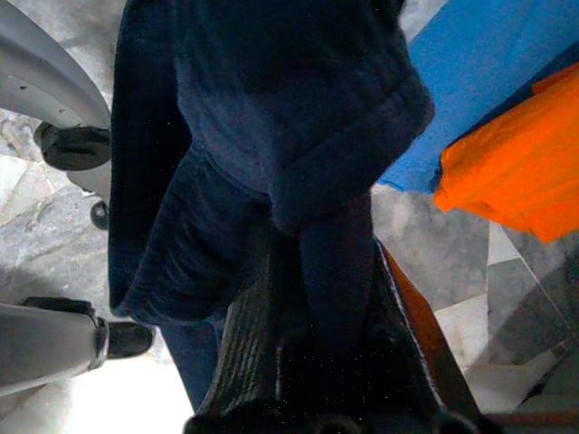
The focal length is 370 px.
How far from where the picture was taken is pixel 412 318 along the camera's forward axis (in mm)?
59

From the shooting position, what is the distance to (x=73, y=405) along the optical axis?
0.657 m

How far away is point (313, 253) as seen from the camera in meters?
0.060

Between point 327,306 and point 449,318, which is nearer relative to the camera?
point 327,306

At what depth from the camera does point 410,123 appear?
62mm

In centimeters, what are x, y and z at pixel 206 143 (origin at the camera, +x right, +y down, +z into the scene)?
(-2.0, -1.7, 8.9)

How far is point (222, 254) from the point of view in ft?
0.362

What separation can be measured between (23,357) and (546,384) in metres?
0.951

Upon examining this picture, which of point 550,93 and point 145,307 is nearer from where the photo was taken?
point 145,307

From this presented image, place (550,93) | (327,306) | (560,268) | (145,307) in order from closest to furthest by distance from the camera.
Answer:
(327,306), (145,307), (550,93), (560,268)

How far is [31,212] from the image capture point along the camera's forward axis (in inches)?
28.15

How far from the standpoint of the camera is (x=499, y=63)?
51.5 centimetres

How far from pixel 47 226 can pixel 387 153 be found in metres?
0.815

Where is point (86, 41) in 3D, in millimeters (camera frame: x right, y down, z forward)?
(-456, -388, 814)

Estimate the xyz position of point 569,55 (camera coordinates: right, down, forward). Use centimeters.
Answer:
(39.3, -22.0, 50.4)

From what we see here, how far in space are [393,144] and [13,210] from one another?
0.864 meters

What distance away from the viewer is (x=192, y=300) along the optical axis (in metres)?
0.120

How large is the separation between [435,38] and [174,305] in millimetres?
517

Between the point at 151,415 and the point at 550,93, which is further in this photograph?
the point at 151,415

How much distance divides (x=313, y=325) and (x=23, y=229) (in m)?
0.845

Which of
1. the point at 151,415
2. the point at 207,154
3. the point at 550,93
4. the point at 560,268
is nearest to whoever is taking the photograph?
the point at 207,154

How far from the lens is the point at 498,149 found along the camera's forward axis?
1.754 feet
